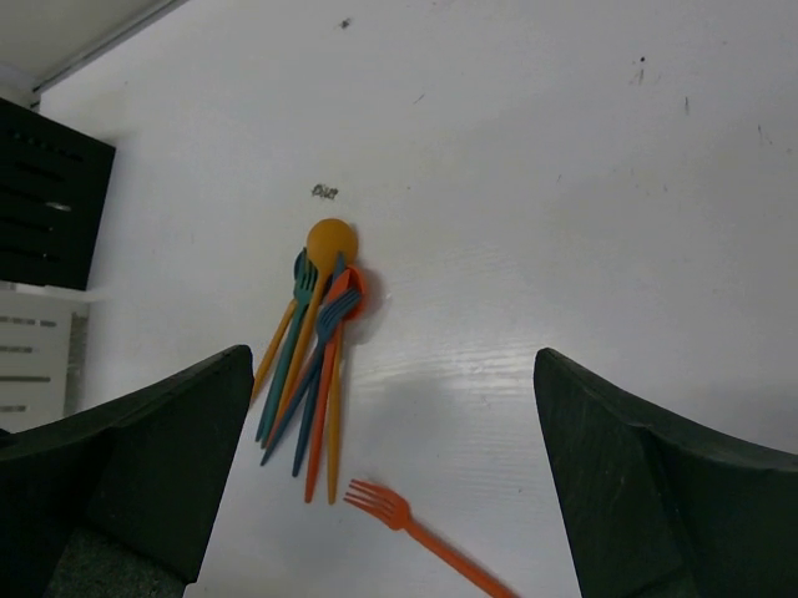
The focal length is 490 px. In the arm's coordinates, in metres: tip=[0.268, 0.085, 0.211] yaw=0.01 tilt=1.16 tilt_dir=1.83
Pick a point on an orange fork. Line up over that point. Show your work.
Orange fork: at (375, 498)
Where the gripper would land: (553, 383)
Error right in the picture ~ -0.134 m
Error up in the picture ~ -0.081 m
Picture right, in the arm's axes = (cos(yaw), sin(yaw)) = (cos(0.01), sin(0.01)) = (1.000, 0.010)
Picture up, in the arm's axes = (-sin(yaw), cos(yaw)) = (-0.010, 1.000)
Move = error right * picture right + error up * picture up = -0.134 * (1.000, 0.010) + (-0.081) * (-0.010, 1.000) = (-0.133, -0.082) m
Goal = tip + move = (0.268, 0.085) + (-0.133, -0.082) = (0.135, 0.003) m
Length of the move = sqrt((-0.133)**2 + (-0.082)**2) = 0.156 m
Lined up to begin with (within 0.02 m)? 0.156 >= 0.02, so no
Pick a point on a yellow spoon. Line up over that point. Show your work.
Yellow spoon: at (331, 237)
Where the gripper would land: (553, 383)
Error right in the picture ~ -0.162 m
Error up in the picture ~ 0.119 m
Picture right, in the arm's axes = (cos(yaw), sin(yaw)) = (cos(0.01), sin(0.01)) = (1.000, 0.010)
Picture up, in the arm's axes = (-sin(yaw), cos(yaw)) = (-0.010, 1.000)
Move = error right * picture right + error up * picture up = -0.162 * (1.000, 0.010) + 0.119 * (-0.010, 1.000) = (-0.163, 0.117) m
Goal = tip + move = (0.268, 0.085) + (-0.163, 0.117) = (0.105, 0.202) m
Length of the move = sqrt((-0.163)**2 + 0.117**2) = 0.201 m
Lined up to begin with (within 0.02 m)? 0.201 >= 0.02, so no
